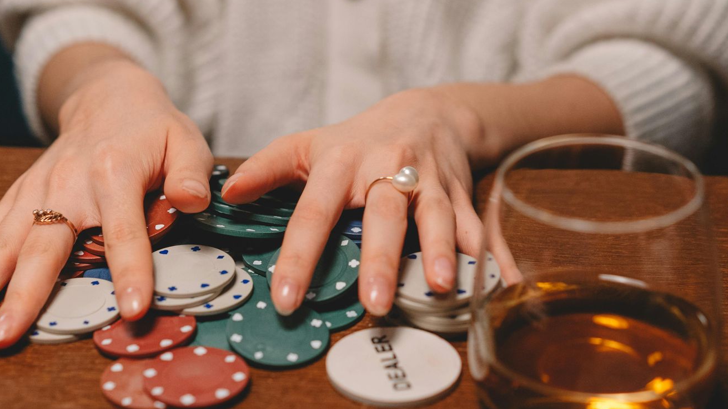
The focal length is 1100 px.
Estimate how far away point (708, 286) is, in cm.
34.8
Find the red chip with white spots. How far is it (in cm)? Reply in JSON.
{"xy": [196, 377], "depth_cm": 39.8}
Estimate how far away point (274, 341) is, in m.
0.421
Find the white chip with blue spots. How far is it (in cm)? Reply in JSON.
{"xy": [442, 301], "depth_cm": 42.3}
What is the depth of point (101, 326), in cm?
42.9
